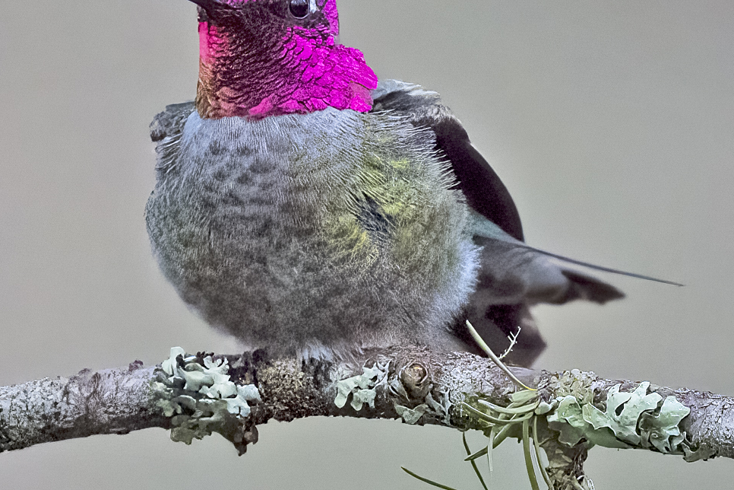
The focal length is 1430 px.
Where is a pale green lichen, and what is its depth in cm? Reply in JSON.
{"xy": [622, 421], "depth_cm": 15.3}
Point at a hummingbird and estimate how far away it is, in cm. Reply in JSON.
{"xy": [333, 192], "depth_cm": 18.5}
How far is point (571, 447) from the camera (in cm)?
15.7
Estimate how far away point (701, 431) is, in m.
0.149
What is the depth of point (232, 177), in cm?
18.7
